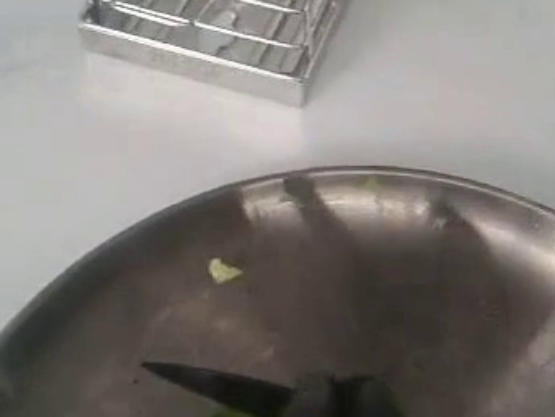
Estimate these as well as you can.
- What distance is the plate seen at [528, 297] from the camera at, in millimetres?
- 265 millimetres
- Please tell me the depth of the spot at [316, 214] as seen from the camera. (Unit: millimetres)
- 282 millimetres
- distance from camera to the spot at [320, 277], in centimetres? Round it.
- 27 centimetres
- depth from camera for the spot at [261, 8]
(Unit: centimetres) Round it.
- 35 centimetres
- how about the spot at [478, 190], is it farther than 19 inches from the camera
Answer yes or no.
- no
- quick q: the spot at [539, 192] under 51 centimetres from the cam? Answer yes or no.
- yes
